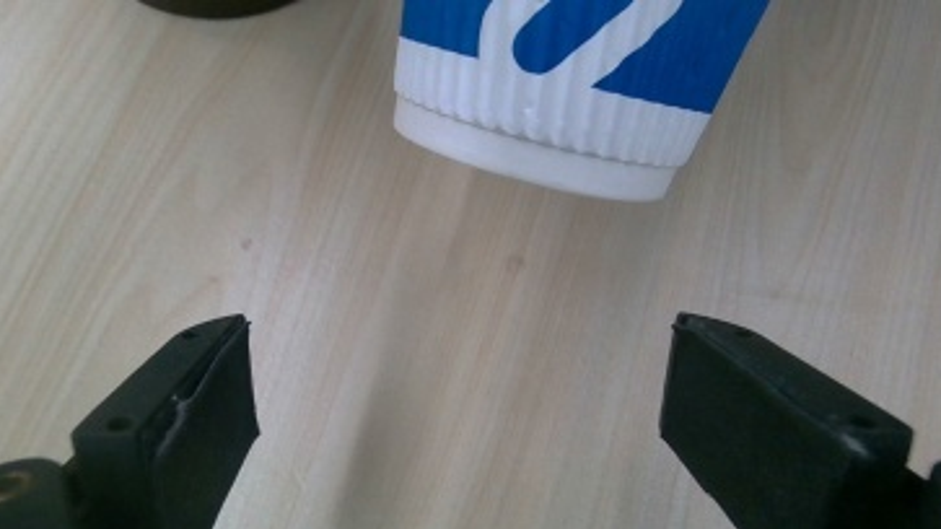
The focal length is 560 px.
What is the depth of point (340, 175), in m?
0.183
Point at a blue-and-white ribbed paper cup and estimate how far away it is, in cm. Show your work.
Position in the image: (558, 92)
Edges: (397, 99), (716, 99)
Apparent size = 716 − 397 = 319 px
True size ≈ 5.6 cm
Distance from the camera = focal length × true size ÷ apparent size = 560 × 5.6 ÷ 319 = 9.8 cm
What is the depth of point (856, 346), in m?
0.174
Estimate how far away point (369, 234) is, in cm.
17.9
